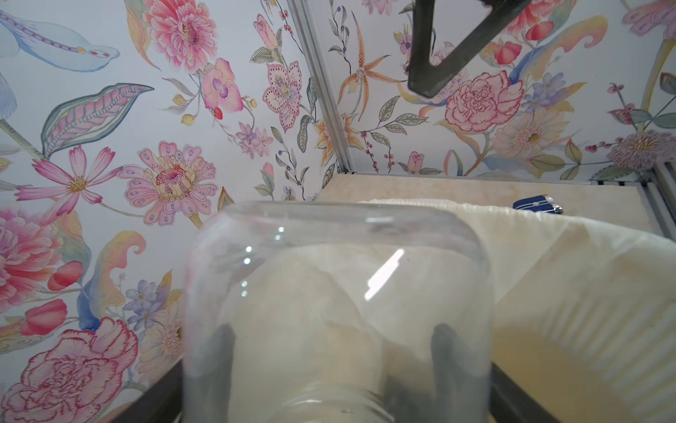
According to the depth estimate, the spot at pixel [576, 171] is 55.3 cm from the camera.
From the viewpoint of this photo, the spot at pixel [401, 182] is 69.0 cm away.
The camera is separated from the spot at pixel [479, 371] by 7.1 cm.
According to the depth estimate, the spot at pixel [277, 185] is 63.0 cm from the camera.
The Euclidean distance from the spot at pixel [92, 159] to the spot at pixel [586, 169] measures 94.6 cm.
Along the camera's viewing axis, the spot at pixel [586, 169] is 54.1 cm out.
